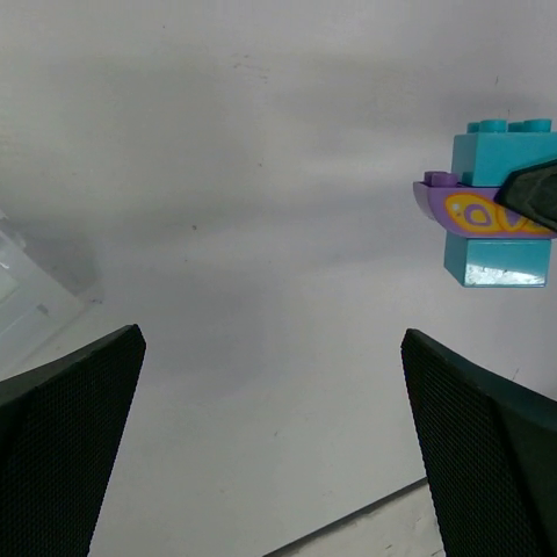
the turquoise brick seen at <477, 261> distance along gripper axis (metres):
0.03
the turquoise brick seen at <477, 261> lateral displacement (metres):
0.08 to the right
